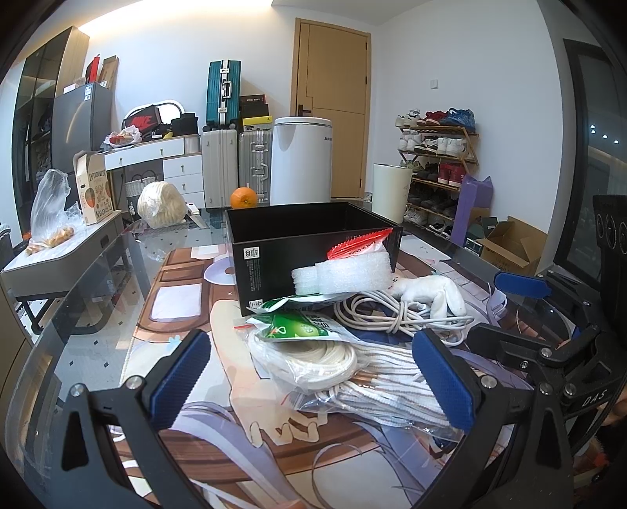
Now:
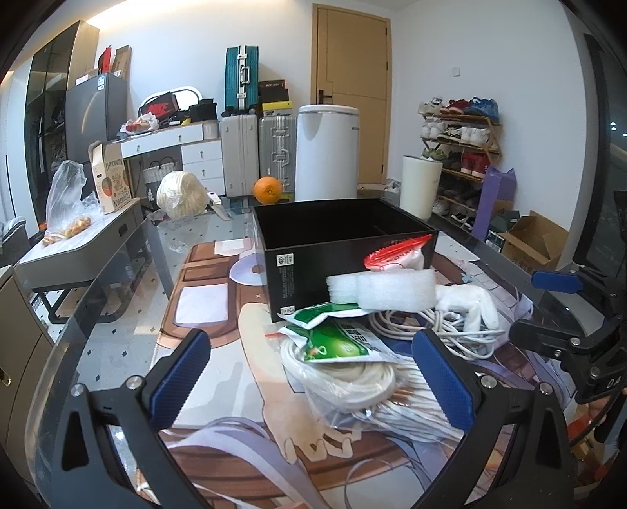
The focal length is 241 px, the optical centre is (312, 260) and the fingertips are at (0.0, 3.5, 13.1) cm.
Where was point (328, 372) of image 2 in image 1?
[291, 354]
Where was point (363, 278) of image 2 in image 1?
[322, 266]
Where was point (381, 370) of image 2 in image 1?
[343, 351]
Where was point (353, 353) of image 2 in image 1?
[312, 333]
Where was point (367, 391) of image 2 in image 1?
[327, 370]
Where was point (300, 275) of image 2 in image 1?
[266, 268]
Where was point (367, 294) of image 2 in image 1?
[326, 280]
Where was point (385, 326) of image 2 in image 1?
[351, 317]
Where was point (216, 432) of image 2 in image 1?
[185, 416]
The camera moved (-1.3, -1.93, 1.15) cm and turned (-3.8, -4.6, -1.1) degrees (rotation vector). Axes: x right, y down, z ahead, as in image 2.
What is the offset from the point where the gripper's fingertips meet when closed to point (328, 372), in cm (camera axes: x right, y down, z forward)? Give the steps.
Same point in image 1: (291, 354)
Lens distortion: too large to triangulate
Depth ≈ 13.4 cm
Right of the camera ≈ 1.0 cm
Down from the camera ≈ 6.8 cm
From the fingertips = (right, down, depth) − fingertips = (1.0, 6.8, 13.4) − (0.0, 3.5, 13.1) = (1.0, 3.3, 0.3) cm
Between the fingers? no
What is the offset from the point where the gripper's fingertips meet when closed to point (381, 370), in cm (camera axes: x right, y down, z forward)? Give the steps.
Same point in image 1: (343, 351)
Lens distortion: too large to triangulate
Depth ≈ 13.0 cm
Right of the camera ≈ 4.2 cm
Down from the camera ≈ 6.7 cm
From the fingertips = (right, down, depth) − fingertips = (4.2, 6.7, 13.0) − (0.0, 3.5, 13.1) = (4.2, 3.2, -0.1) cm
Between the fingers? no
